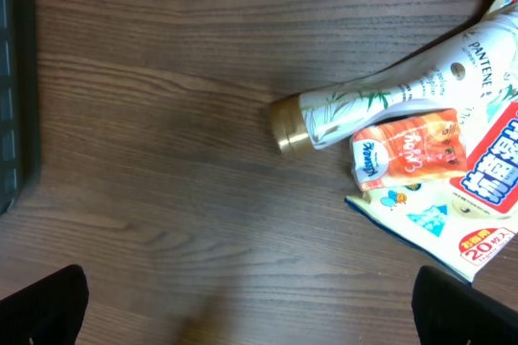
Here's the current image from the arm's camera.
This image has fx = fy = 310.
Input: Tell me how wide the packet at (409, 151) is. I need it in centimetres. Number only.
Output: 4.7
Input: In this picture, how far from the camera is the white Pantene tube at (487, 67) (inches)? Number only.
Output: 7.8
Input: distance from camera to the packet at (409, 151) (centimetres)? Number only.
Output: 23.3
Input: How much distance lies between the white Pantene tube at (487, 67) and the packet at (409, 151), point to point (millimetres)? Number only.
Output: 71
